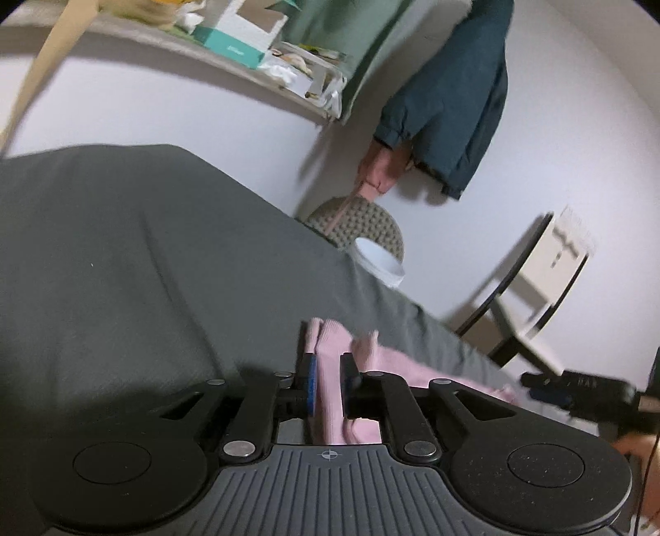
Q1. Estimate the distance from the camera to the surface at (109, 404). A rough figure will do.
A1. approximately 0.11 meters

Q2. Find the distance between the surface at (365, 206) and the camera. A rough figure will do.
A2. approximately 1.42 meters

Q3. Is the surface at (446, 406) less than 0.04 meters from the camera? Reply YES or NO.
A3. NO

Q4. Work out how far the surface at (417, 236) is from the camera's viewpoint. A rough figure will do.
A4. approximately 1.47 meters

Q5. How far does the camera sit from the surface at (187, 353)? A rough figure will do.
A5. approximately 0.16 meters

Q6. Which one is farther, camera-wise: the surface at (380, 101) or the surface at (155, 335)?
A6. the surface at (380, 101)

